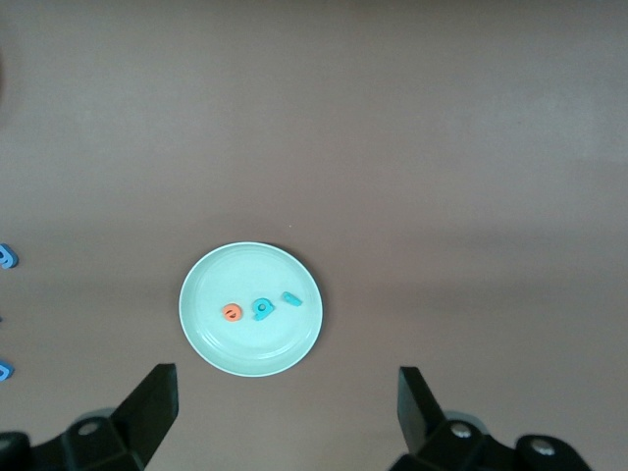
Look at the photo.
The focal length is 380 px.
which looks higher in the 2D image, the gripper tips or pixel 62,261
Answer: pixel 62,261
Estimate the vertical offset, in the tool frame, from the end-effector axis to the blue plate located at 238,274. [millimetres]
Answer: down by 36 mm
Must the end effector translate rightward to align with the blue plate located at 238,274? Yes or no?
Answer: no
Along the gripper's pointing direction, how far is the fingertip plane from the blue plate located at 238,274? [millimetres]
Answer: approx. 372 mm
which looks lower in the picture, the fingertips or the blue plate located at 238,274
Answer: the fingertips
